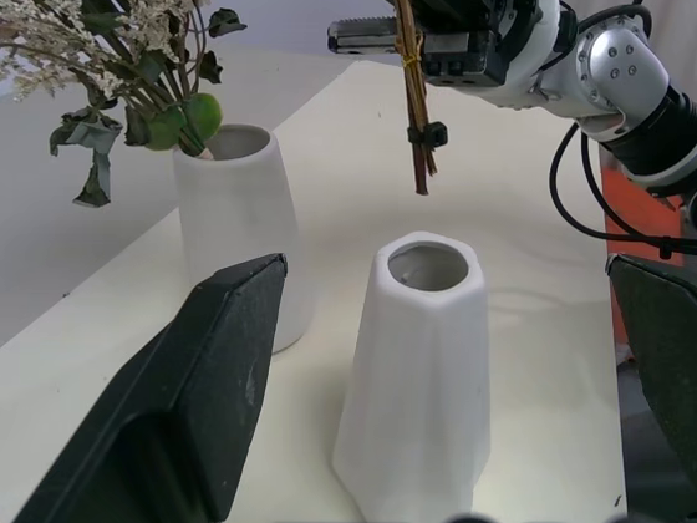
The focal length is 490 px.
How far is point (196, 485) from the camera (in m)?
0.064
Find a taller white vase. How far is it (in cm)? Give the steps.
Location: (237, 227)
Opposite edges: (184, 252), (298, 229)
Apparent span = √((298 - 184)² + (252 - 229)²) = 116 px
Real span ≈ 6.6 cm
Depth = focal length · real span / apparent span = 490 · 6.6 / 116 = 27.9 cm
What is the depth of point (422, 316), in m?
0.171
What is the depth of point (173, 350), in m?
0.064
